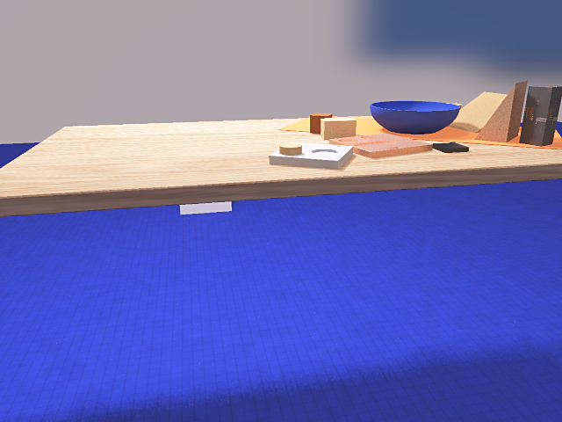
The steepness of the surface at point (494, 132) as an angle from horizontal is 90°.
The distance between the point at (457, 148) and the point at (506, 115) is 0.15m.
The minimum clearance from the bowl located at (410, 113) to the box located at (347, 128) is 0.06m.
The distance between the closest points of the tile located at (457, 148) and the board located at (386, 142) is 0.01m.
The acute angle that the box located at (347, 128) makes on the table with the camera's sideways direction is 7°.
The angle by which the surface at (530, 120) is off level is 90°.
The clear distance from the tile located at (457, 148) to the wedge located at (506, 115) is 0.09m.
